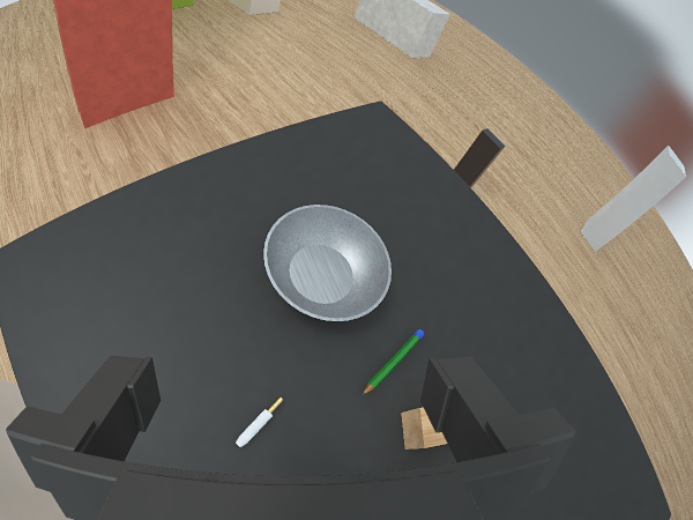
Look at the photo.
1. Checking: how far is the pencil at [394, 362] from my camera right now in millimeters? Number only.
349
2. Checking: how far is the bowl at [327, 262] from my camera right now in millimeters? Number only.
386
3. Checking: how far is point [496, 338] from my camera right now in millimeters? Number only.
415
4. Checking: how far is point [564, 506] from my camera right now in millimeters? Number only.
330
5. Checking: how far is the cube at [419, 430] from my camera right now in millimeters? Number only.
297
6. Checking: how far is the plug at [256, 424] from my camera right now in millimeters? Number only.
278
